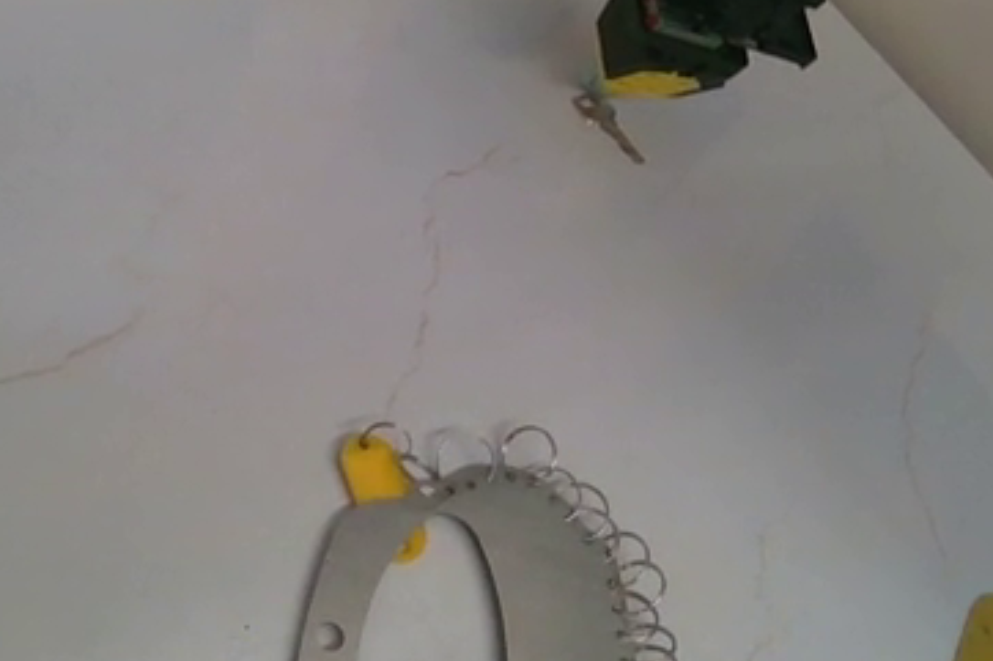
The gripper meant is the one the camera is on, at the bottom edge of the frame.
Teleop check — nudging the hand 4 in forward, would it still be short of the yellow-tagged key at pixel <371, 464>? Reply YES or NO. YES
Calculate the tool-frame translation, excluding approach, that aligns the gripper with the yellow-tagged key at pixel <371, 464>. 11 mm left; 165 mm down
